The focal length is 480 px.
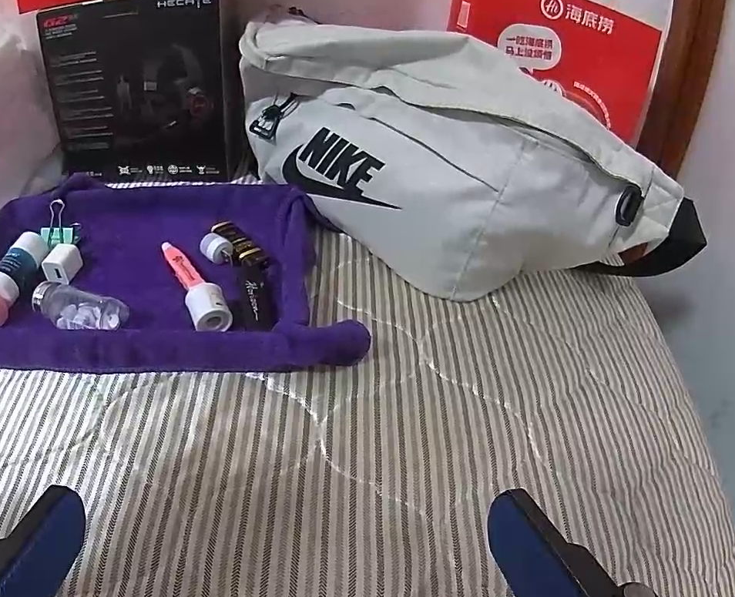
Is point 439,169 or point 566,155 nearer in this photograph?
point 566,155

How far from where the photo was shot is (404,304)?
1.340 feet

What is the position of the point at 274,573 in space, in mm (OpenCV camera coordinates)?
(-47, 151, 226)

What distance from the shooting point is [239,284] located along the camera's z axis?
0.392 m

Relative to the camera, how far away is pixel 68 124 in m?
0.453

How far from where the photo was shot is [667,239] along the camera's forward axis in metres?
0.390

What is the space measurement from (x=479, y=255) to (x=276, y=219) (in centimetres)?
19.4

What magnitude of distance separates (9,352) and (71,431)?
9.0cm

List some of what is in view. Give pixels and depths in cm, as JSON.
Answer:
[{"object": "black stick", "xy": [254, 292], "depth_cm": 37.1}, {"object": "white cap", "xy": [216, 248], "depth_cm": 39.5}, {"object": "red paper bag", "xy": [555, 46], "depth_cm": 42.4}, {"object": "grey Nike bag", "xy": [431, 155], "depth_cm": 36.2}, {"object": "white charger cube", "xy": [62, 263], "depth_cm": 35.6}, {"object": "blue-labelled bottle", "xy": [14, 265], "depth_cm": 33.8}]

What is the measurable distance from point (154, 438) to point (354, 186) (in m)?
0.264

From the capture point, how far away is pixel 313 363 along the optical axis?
0.319 meters

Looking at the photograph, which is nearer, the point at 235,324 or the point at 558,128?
the point at 558,128

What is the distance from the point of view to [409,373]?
1.149ft

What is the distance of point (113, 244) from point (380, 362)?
28.6 cm

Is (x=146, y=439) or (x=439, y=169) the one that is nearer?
(x=146, y=439)

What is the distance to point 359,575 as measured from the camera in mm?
233

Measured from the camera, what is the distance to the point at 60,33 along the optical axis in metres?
0.377

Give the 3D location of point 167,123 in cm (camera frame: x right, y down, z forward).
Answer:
(-21.5, -20.3, 47.4)
